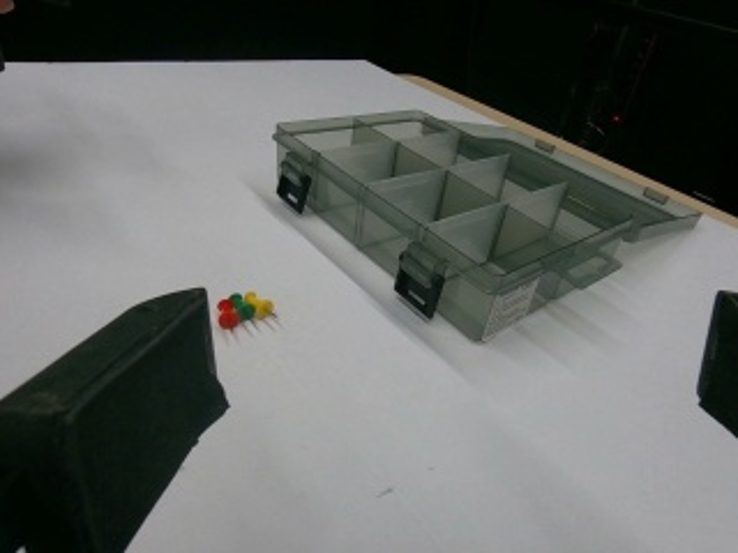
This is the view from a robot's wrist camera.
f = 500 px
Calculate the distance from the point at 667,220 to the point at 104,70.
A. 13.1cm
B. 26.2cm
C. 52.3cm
C.
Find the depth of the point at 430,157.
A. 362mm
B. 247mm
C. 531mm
A.
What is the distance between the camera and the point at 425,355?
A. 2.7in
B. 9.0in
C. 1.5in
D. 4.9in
B.
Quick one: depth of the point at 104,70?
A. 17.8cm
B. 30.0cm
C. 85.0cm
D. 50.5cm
D.
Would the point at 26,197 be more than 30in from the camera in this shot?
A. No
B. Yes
A.
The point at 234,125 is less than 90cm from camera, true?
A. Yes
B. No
A.
